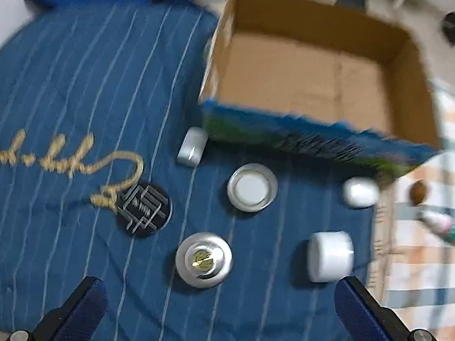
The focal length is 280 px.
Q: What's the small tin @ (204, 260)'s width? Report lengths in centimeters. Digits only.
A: 7.1
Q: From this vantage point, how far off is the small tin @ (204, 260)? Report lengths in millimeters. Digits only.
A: 349
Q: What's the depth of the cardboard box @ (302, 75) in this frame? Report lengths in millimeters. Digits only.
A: 483
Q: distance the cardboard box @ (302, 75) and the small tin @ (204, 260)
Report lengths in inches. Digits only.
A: 15.3
